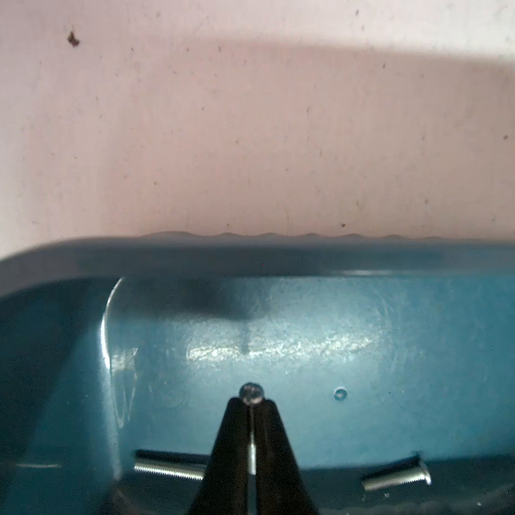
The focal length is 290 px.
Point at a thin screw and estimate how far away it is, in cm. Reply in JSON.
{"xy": [410, 474], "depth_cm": 15.0}
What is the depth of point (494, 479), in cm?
15.6
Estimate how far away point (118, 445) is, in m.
0.14
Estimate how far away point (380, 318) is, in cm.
12.8
